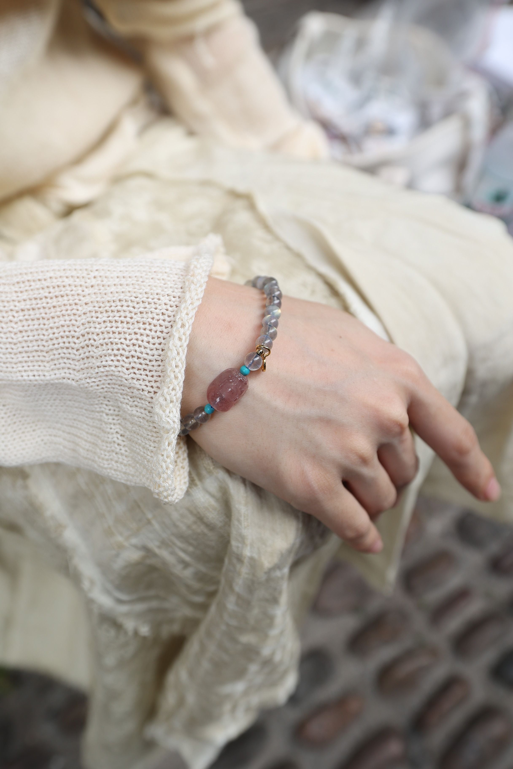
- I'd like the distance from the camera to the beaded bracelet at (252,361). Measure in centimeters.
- 26.0 centimeters
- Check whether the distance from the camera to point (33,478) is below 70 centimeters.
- yes
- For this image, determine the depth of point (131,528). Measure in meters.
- 0.289 meters
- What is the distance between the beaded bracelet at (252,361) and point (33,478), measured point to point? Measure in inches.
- 4.4 inches
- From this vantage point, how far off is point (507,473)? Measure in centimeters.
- 37.6 centimeters
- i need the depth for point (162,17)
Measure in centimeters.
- 38.5 centimeters
